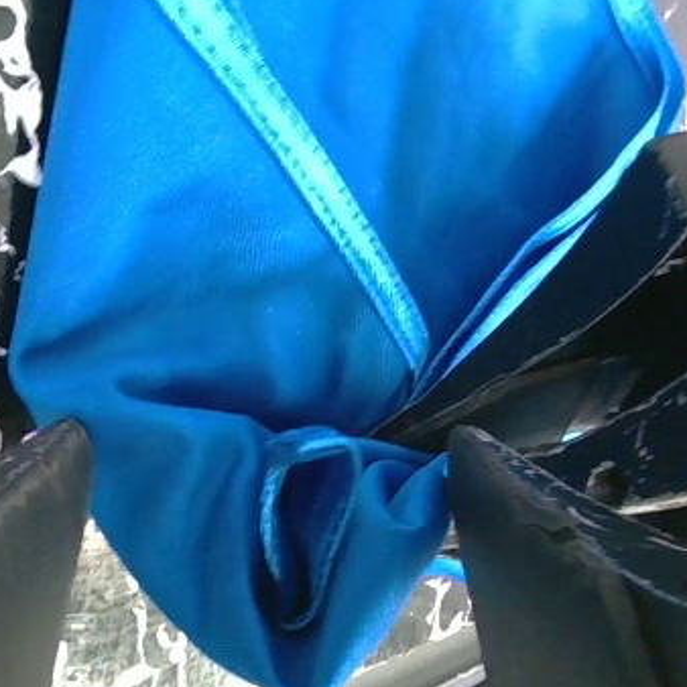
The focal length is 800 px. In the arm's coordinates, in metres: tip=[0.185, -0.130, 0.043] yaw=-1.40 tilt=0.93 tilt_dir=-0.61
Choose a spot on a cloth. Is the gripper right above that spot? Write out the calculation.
Cloth: pixel (364, 78)
Where the gripper would land: (242, 428)
Error right in the image: about 0.062 m
Error up in the image: about 0.070 m
Image right, in the arm's axes = (cos(yaw), sin(yaw)) = (cos(-1.40), sin(-1.40)) = (0.170, -0.985)
Image up, in the arm's axes = (-sin(yaw), cos(yaw)) = (0.985, 0.170)
Move = error right * image right + error up * image up = 0.062 * (0.170, -0.985) + 0.070 * (0.985, 0.170) = (0.079, -0.049) m
Goal = tip + move = (0.185, -0.130) + (0.079, -0.049) = (0.264, -0.179) m
Length of the move = sqrt(0.079^2 + (-0.049)^2) = 0.093 m
Lined up (within 0.02 m)? 0.093 >= 0.02, so no
